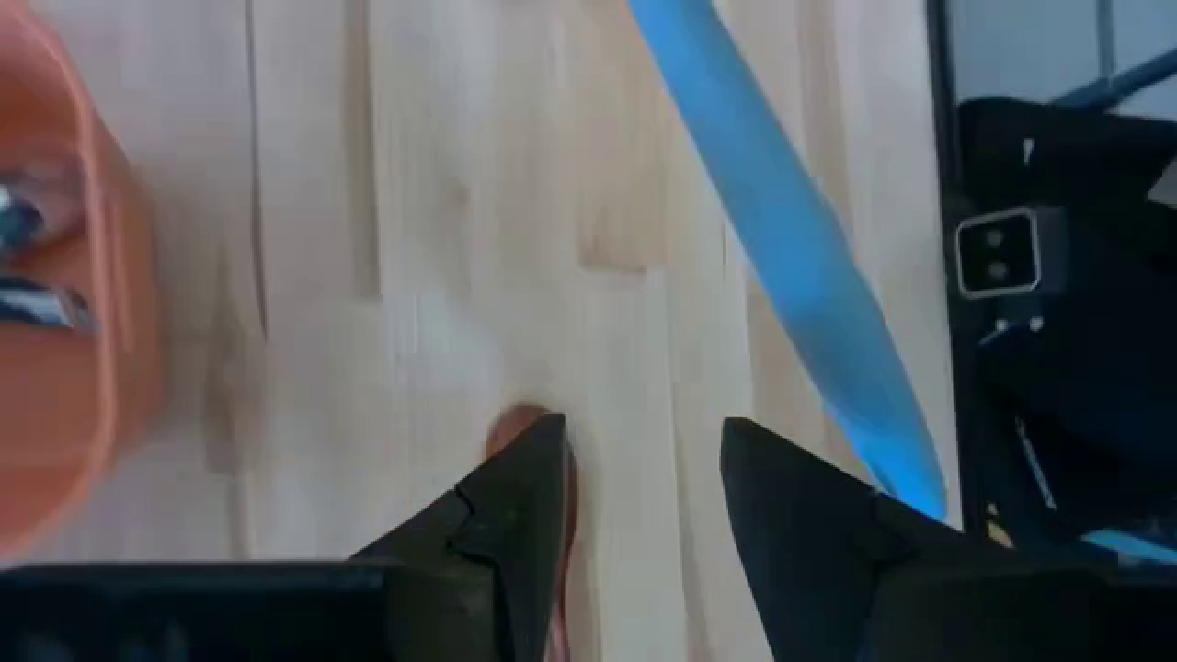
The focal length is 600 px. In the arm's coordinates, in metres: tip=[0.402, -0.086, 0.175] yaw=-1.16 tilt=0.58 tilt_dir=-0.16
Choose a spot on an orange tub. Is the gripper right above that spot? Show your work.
Orange tub: at (79, 377)
Going straight down, the gripper lands at: (495, 427)
Gap right in the picture ≈ -0.151 m
Gap up in the picture ≈ 0.020 m
Picture right, in the arm's axes = (cos(yaw), sin(yaw)) = (cos(-1.16), sin(-1.16)) = (0.399, -0.917)
Picture up, in the arm's axes = (-sin(yaw), cos(yaw)) = (0.917, 0.399)
Move = gap right × picture right + gap up × picture up = -0.151 × (0.399, -0.917) + 0.020 × (0.917, 0.399) = (-0.042, 0.146) m
Goal = tip + move = (0.402, -0.086) + (-0.042, 0.146) = (0.360, 0.060) m
Distance to move = √((-0.042)² + 0.146²) = 0.152 m
Lined up (within 0.02 m)? 0.152 ≥ 0.02, so no
